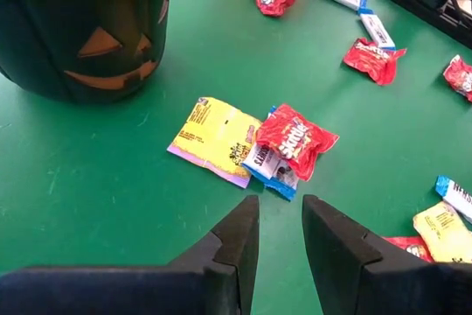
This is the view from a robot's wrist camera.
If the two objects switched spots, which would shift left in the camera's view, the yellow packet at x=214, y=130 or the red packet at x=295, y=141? the red packet
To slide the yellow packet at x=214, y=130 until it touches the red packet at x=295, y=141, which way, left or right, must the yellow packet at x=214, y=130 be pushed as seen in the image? right
